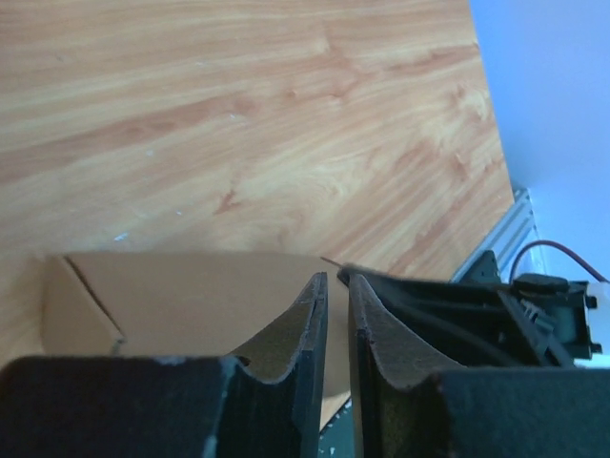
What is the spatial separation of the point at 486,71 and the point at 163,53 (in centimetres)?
57.2

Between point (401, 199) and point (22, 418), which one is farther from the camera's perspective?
point (401, 199)

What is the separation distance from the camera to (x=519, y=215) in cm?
66.9

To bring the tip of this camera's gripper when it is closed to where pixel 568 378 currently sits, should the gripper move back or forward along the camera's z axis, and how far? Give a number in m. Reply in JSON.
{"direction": "back", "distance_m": 0.118}

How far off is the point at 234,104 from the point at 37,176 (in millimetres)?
135

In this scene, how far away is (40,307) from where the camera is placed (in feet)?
0.721

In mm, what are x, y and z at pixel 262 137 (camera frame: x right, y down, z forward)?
(-32, -70, 320)

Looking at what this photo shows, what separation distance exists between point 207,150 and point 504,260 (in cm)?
51.0

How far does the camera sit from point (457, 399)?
3.1 centimetres

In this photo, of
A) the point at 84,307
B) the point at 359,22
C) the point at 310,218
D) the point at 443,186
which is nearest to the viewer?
the point at 84,307

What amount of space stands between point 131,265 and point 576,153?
0.673 metres

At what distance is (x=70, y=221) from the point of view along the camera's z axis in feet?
0.757

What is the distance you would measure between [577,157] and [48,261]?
2.338 feet

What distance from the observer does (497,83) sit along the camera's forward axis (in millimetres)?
659

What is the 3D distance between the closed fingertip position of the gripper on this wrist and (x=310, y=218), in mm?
202

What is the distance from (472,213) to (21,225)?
503 millimetres

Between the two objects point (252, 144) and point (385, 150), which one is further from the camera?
point (385, 150)

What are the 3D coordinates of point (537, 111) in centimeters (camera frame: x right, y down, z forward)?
(37.8, -19.2, 63.8)

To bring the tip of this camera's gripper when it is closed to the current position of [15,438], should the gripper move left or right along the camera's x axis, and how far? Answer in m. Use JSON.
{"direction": "left", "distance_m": 0.033}

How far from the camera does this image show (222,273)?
0.943ft

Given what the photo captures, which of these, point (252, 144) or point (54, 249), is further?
point (252, 144)

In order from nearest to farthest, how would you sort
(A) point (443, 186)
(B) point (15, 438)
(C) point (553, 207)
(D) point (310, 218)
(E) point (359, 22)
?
(B) point (15, 438), (D) point (310, 218), (E) point (359, 22), (A) point (443, 186), (C) point (553, 207)

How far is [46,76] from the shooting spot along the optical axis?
0.748 ft

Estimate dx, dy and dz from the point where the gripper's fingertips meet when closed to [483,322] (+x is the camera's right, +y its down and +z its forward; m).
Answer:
(0.074, 0.026, 0.042)

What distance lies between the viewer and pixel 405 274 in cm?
43.7

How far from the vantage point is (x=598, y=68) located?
1.835 feet

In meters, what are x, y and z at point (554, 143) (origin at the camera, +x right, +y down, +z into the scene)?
(0.410, -0.141, 0.641)
